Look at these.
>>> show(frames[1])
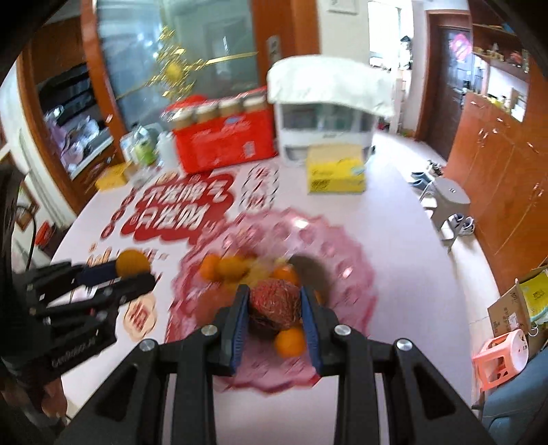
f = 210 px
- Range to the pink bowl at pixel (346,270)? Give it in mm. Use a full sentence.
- The pink bowl at pixel (346,270) sits 283mm from the camera.
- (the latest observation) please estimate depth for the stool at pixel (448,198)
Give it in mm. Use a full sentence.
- Seen from the camera, the stool at pixel (448,198) lies at a depth of 880mm.
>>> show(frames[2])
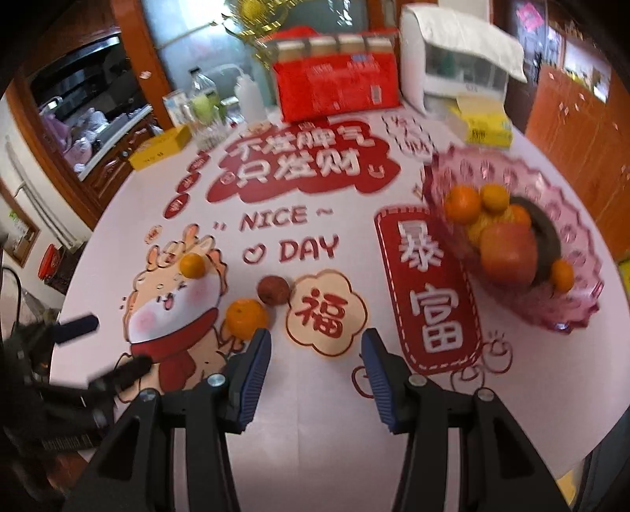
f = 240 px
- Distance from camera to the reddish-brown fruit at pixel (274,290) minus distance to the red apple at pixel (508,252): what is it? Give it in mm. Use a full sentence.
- The distance from the camera to the reddish-brown fruit at pixel (274,290) exceeds that to the red apple at pixel (508,252) by 73mm.
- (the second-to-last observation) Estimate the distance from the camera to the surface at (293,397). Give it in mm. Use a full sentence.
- The distance from the camera to the surface at (293,397) is 213mm.
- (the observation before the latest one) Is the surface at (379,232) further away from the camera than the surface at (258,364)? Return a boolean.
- True
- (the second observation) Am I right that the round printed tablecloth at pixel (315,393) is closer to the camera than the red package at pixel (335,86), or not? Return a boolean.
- True
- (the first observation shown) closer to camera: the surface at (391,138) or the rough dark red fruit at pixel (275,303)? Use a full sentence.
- Of the two, the surface at (391,138) and the rough dark red fruit at pixel (275,303), the one nearest the camera is the rough dark red fruit at pixel (275,303).
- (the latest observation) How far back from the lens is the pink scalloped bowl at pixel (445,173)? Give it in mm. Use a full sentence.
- The distance from the camera to the pink scalloped bowl at pixel (445,173) is 245mm.
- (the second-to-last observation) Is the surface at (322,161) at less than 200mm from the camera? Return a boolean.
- False
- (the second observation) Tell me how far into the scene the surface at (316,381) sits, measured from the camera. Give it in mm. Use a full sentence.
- The surface at (316,381) sits 199mm from the camera.
